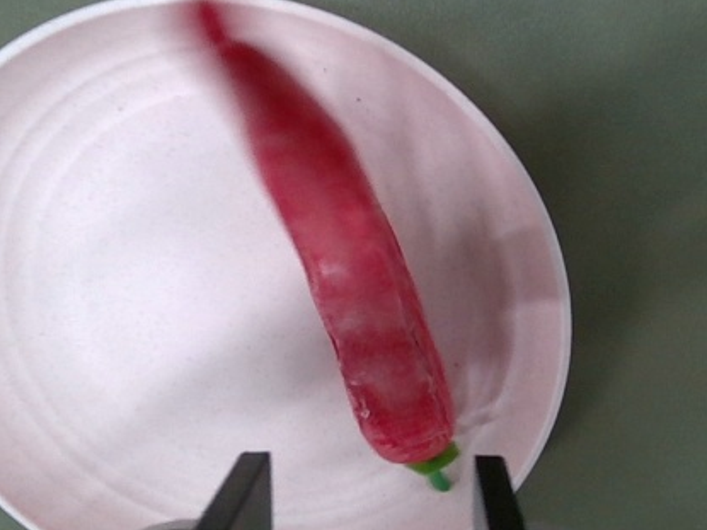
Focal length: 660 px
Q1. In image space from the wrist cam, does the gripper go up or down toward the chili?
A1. Should be up.

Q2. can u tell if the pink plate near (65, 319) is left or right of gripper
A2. The answer is left.

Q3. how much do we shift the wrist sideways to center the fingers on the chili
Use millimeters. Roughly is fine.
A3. 9mm to the left, roughly.

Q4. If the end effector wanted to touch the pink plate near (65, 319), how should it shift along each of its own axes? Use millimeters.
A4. The gripper should go 101mm to the left, 32mm up and 49mm forward.

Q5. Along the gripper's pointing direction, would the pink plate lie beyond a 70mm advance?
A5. nope

